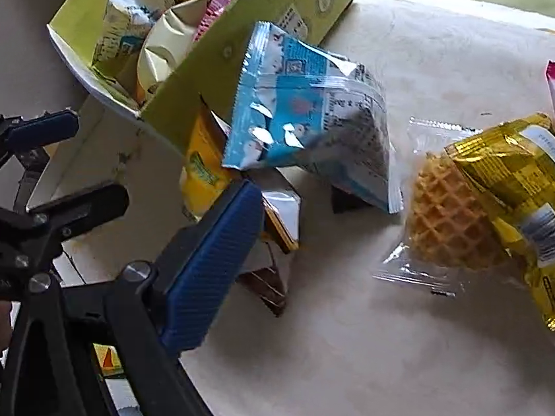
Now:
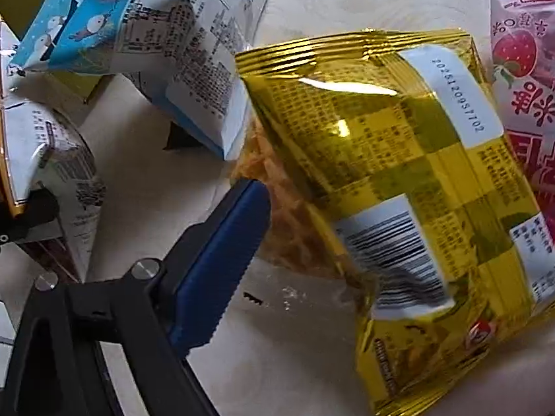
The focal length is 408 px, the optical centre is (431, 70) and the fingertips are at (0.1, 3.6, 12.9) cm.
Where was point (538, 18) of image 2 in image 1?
out of view
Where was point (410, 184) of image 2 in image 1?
[548, 197]
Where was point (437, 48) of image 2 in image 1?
[537, 127]
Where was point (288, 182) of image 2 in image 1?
[462, 214]
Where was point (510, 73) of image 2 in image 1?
out of view
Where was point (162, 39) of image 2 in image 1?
[347, 138]
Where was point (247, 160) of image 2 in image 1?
[421, 209]
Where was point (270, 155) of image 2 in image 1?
[440, 202]
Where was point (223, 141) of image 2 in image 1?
[389, 200]
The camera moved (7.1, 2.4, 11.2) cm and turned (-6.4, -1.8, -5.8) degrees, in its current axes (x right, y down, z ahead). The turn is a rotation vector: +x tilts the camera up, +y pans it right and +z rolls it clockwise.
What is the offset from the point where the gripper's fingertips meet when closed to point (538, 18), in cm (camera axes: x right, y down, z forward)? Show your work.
In image 1: out of view, so can't triangulate
Depth by eye ≈ 16.8 cm
Right of the camera = (x - centre x) · depth / focal length = (538 - 431) · 16.8 / 408 = 4.4 cm
Down from the camera = (y - centre y) · depth / focal length = (18 - 70) · 16.8 / 408 = -2.1 cm
Offset = (right, down, depth) - fingertips = (4.4, -2.1, 16.8) - (0.1, 3.6, 12.9) = (4.3, -5.7, 3.9) cm
Between the fingers? no
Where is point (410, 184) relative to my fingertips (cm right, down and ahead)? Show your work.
In image 1: (548, 197)
Lens distortion: too large to triangulate
Depth by eye ≈ 10.3 cm
Right of the camera = (x - centre x) · depth / focal length = (410 - 431) · 10.3 / 408 = -0.5 cm
Down from the camera = (y - centre y) · depth / focal length = (184 - 70) · 10.3 / 408 = 2.9 cm
Offset = (right, down, depth) - fingertips = (-0.5, 2.9, 10.3) - (0.1, 3.6, 12.9) = (-0.6, -0.7, -2.6) cm
Between the fingers? maybe
